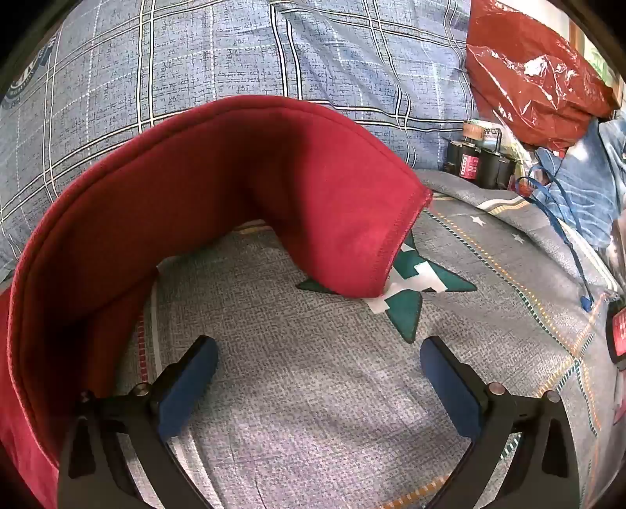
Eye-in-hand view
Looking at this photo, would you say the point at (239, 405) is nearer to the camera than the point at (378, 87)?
Yes

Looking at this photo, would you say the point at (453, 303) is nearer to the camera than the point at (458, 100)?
Yes

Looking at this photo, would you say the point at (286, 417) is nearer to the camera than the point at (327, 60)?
Yes

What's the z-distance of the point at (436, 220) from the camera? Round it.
7 inches

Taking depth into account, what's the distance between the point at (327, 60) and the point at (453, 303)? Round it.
10 inches

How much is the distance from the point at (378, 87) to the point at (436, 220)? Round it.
7 inches

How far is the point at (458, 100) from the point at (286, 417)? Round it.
16 inches

